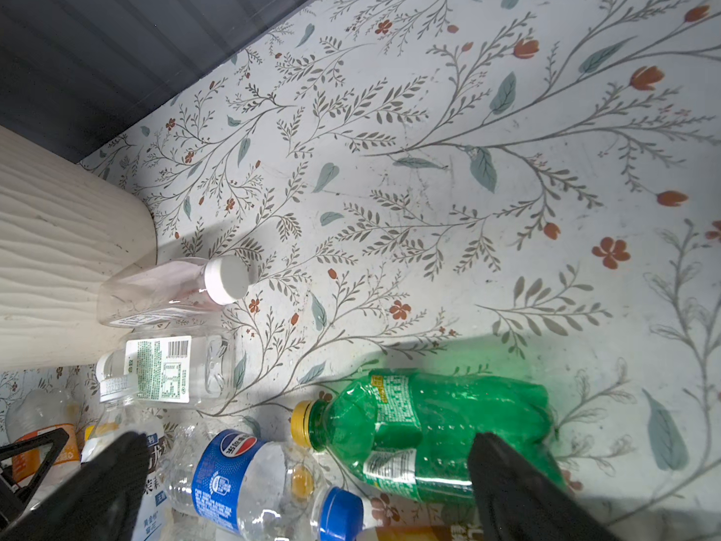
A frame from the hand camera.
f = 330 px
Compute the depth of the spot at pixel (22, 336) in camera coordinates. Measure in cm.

25.8 cm, roughly.

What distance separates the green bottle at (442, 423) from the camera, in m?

It's 0.193 m away.

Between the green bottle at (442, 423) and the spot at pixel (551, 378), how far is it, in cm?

approx 7.4 cm

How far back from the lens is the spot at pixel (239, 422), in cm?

The spot at pixel (239, 422) sits about 28.6 cm away.

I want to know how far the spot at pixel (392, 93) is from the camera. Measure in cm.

I'd say 29.6 cm.

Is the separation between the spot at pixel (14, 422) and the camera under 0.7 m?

Yes

